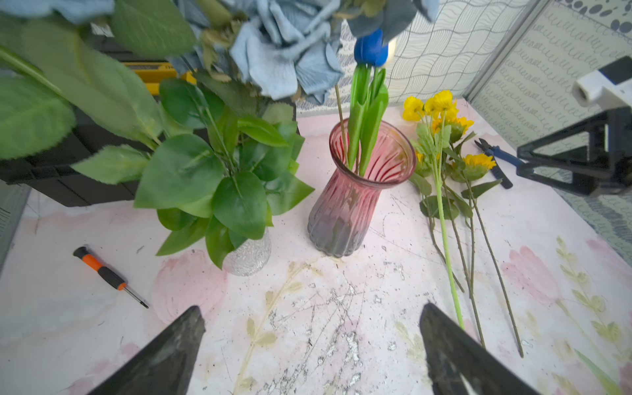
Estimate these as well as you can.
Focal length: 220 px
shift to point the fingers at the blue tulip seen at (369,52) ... Right 5.4 cm, up 10.3 cm
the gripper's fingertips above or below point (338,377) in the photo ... Above
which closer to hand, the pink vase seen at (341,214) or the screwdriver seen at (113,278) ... The pink vase
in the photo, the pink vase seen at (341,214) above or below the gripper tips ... Above
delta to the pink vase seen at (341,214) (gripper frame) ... Right 4.1 cm, down 7.8 cm, forward 20.0 cm
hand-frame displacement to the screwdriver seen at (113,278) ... Left 29.2 cm, down 16.6 cm, forward 17.4 cm
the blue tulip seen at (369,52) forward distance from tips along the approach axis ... 17.7 cm
